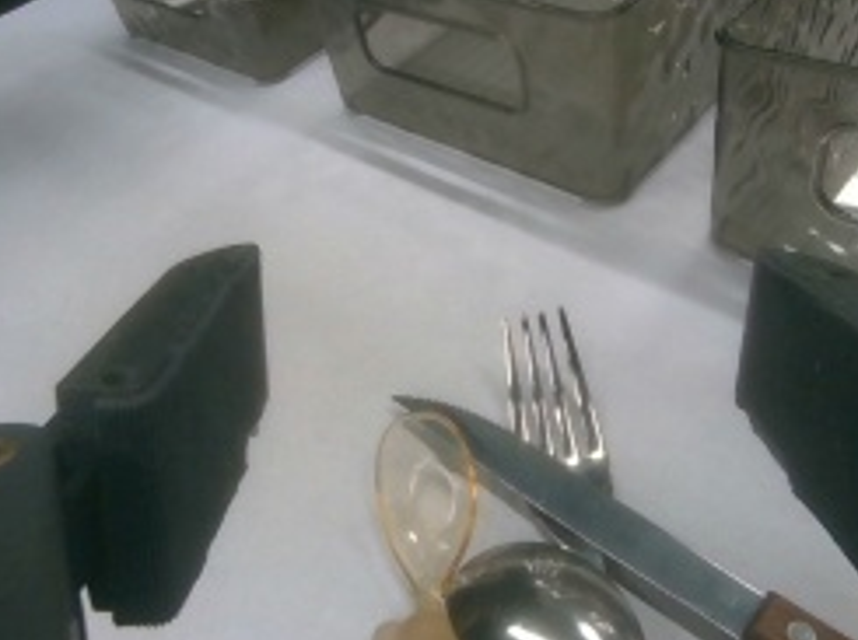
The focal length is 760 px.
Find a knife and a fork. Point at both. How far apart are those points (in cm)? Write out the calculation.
Knife: at (751, 624), depth ≈ 16.0 cm
Fork: at (551, 403), depth ≈ 21.9 cm
Difference in the image plane ≈ 4.8 cm
Depth difference = 21.9 - 16.0 = 5.9 cm
Total distance = √(difference in the image plane² + depth difference²) = √(4.8² + 5.9²) = 7.6 cm
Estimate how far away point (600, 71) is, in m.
0.240
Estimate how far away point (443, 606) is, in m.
0.174
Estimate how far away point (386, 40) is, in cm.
31.9
